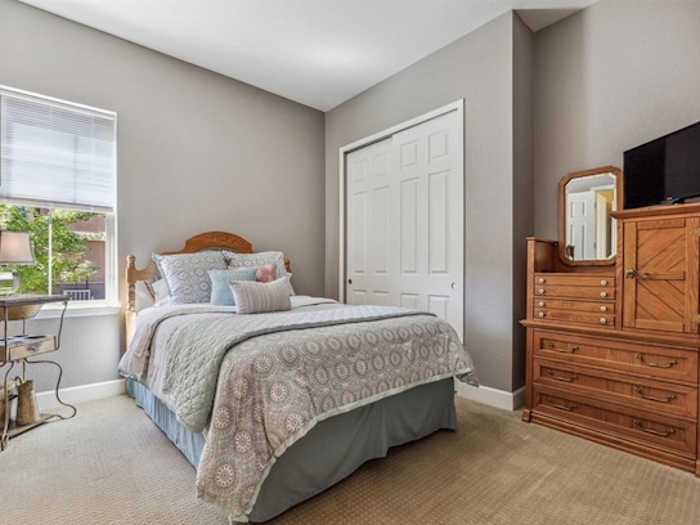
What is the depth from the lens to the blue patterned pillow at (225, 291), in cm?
291.3
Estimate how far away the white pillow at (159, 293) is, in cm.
317.4
